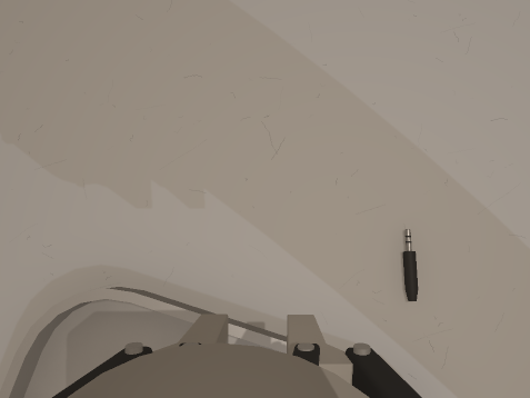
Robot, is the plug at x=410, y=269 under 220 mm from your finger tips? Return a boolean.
True
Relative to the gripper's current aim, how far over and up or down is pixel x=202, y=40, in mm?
left: 46, then up: 151
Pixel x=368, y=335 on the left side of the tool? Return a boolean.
False
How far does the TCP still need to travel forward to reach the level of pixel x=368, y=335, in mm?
107
